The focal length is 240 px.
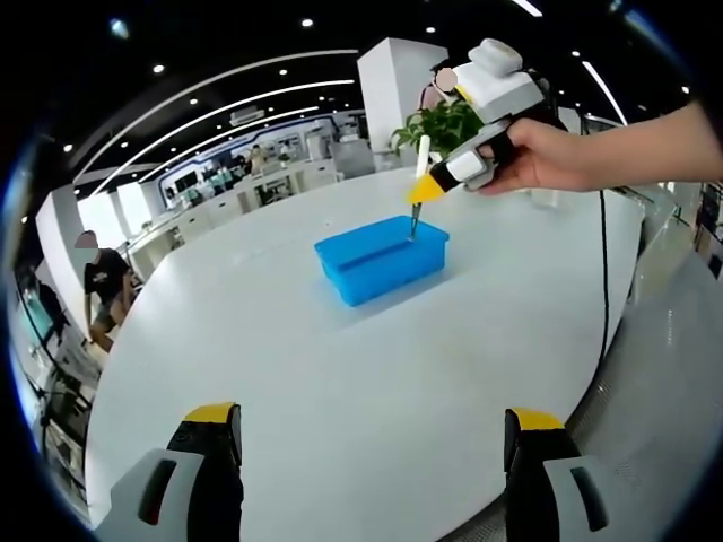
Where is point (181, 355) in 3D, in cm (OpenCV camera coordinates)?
(-30.6, 9.9, 27.6)

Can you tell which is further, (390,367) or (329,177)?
(329,177)

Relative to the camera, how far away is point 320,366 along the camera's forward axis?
0.793 ft

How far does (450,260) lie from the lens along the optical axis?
0.366 m

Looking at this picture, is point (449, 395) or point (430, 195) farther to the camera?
point (430, 195)

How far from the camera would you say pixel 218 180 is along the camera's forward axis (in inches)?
146.12

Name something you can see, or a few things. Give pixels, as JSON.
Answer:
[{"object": "tweezers", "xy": [420, 164]}, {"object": "cable", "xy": [606, 285]}]

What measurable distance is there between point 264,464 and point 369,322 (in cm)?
19.8

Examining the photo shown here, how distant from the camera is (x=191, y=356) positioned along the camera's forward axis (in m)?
0.273

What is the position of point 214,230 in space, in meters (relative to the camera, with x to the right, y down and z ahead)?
(-0.698, -0.269, 0.841)

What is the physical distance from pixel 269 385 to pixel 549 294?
37.3cm

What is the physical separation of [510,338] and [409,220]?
0.265m

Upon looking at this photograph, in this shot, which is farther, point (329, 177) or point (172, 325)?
point (329, 177)

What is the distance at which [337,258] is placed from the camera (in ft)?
1.238

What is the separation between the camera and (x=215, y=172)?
3778 mm

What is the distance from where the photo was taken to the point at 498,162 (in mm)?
184

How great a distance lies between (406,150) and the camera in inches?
93.08

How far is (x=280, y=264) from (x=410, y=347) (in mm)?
322
